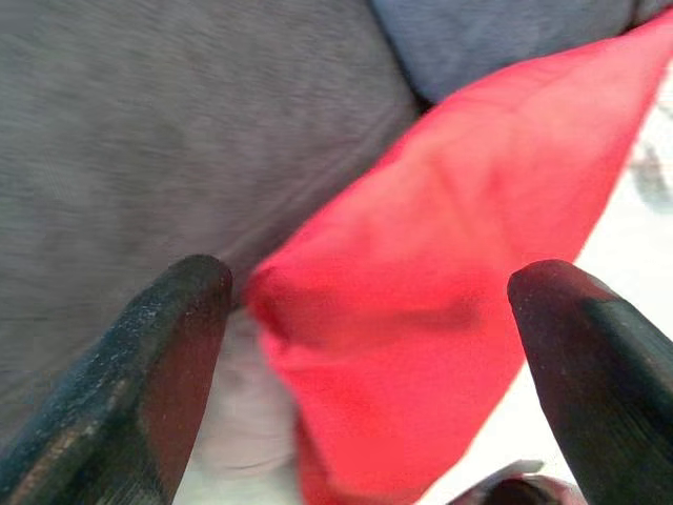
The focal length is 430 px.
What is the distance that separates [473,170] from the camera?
0.133 meters

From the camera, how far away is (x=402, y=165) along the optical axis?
0.122 metres

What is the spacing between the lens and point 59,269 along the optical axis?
13.6 centimetres

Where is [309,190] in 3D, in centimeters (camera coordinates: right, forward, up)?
(-1.3, 20.1, 3.0)

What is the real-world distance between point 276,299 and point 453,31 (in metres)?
0.168

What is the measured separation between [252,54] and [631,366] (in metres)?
0.160

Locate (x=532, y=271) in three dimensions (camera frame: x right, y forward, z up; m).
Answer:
(0.044, 0.095, -0.004)

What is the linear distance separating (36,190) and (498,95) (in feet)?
0.516

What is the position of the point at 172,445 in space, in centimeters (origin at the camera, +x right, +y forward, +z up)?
(-2.7, 6.9, -3.1)

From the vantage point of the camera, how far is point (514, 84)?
0.163 metres

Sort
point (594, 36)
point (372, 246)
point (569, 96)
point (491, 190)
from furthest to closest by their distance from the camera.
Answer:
point (594, 36), point (569, 96), point (491, 190), point (372, 246)

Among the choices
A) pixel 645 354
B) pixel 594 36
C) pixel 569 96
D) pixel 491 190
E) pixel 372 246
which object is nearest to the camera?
pixel 645 354

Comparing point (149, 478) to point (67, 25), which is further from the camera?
point (67, 25)

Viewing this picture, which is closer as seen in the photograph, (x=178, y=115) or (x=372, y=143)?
(x=178, y=115)

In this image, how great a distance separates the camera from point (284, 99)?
0.177 meters

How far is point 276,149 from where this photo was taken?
0.180 meters

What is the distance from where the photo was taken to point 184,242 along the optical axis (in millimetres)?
163

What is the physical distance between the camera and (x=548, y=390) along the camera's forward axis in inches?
3.25

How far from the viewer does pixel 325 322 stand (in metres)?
0.125

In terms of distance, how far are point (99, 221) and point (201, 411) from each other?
0.283 ft

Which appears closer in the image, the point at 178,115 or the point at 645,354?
the point at 645,354

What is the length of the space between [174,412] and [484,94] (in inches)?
5.73

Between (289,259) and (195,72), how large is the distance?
0.288 ft
